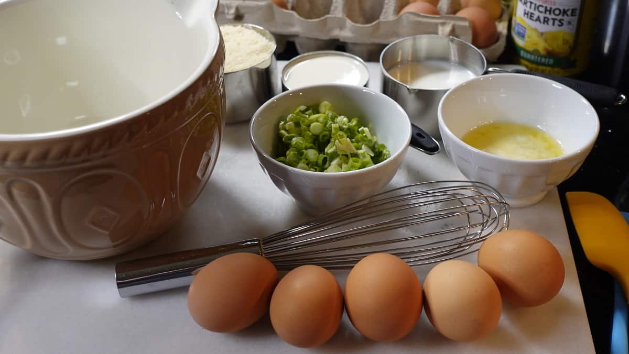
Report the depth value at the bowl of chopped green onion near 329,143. It's about 53.0 cm away.
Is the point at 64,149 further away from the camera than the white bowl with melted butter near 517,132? No.
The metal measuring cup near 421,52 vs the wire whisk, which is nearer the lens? The wire whisk, by the look of it.
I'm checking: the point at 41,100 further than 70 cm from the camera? No.
